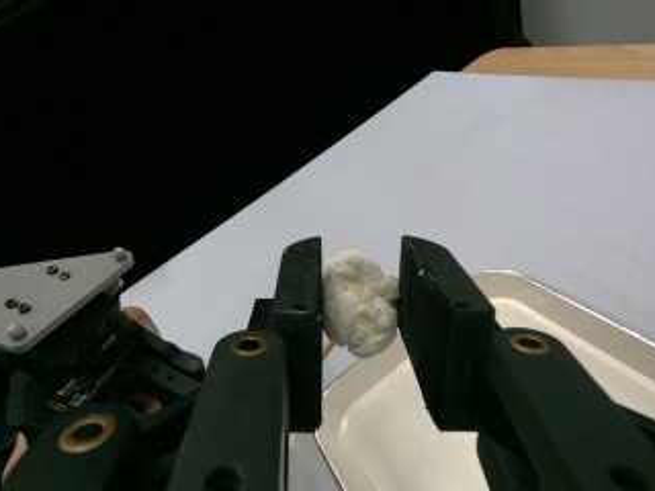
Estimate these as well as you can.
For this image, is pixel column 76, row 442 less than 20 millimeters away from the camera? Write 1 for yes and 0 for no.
0
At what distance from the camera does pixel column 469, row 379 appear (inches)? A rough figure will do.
about 3 inches
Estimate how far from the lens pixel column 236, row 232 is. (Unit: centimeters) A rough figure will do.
about 53 centimeters
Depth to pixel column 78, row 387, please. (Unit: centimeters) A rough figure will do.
about 20 centimeters
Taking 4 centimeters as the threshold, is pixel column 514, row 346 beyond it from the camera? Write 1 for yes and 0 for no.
1
